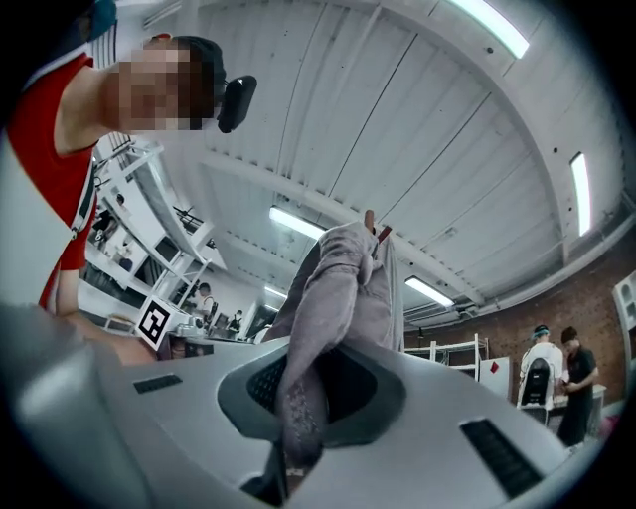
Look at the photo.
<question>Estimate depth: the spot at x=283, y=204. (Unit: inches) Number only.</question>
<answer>83.3</answer>
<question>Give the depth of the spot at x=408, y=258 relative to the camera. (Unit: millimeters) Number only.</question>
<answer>1977</answer>
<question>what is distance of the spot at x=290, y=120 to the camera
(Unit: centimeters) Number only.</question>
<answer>119.3</answer>
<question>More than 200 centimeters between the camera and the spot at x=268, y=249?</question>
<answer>yes</answer>
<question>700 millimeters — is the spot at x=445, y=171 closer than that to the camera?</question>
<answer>no</answer>
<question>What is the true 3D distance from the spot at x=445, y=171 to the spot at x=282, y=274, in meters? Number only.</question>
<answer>3.665</answer>
